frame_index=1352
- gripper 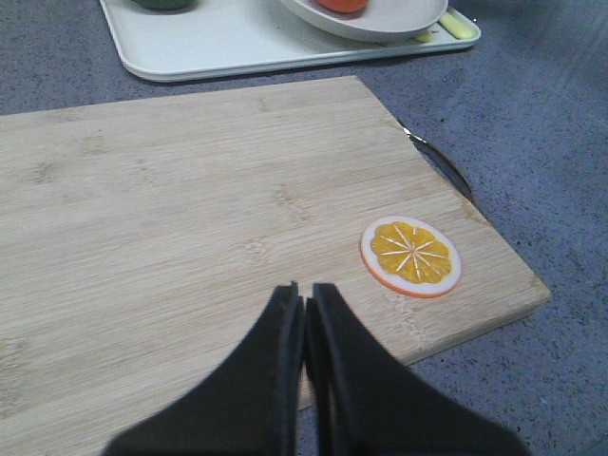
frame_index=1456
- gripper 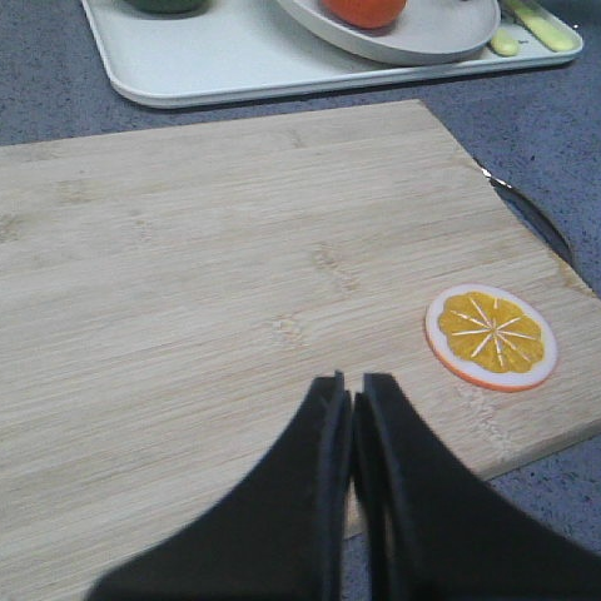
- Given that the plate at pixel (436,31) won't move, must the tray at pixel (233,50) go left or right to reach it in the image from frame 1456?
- Right
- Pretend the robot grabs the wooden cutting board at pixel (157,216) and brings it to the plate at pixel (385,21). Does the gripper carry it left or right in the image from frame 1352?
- Right
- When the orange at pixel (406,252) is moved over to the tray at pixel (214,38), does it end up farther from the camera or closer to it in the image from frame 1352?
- Farther
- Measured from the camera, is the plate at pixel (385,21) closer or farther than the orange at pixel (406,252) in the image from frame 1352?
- Farther
